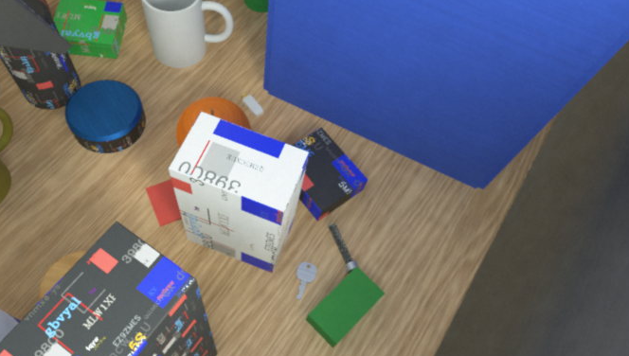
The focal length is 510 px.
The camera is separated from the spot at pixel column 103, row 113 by 57.7 centimetres.
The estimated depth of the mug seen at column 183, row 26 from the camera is 60.1 centimetres.
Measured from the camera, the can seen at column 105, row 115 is 57.6 centimetres away.
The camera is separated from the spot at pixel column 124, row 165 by 59.0 centimetres.
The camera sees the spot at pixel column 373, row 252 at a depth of 58.0 centimetres.
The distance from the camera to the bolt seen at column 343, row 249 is 56.5 centimetres.
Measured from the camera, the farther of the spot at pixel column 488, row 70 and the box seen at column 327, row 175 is the box seen at column 327, row 175.
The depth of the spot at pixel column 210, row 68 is 66.7 centimetres.
